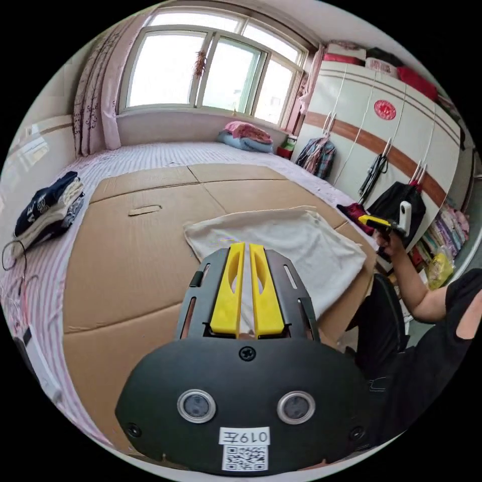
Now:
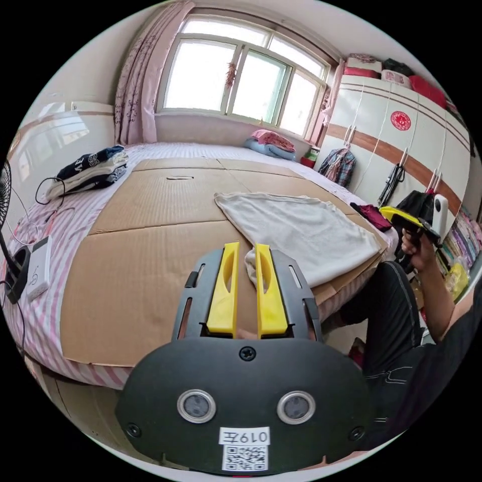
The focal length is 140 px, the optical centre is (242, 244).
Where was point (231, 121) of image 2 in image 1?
[201, 114]
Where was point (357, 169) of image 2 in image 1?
[337, 159]
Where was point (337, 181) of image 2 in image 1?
[316, 172]
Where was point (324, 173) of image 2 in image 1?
[302, 164]
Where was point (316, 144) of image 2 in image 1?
[293, 133]
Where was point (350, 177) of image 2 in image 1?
[330, 168]
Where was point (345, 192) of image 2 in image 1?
[328, 188]
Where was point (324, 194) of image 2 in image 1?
[307, 198]
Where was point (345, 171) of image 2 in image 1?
[325, 162]
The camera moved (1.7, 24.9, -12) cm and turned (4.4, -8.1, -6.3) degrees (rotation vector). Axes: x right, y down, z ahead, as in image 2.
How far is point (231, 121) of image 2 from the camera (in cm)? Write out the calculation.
In image 1: (201, 114)
Lens distortion: too large to triangulate
Estimated depth ≈ 244.1 cm
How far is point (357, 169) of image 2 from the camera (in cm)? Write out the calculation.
In image 1: (337, 159)
Lens distortion: too large to triangulate
Estimated depth ≈ 241.2 cm
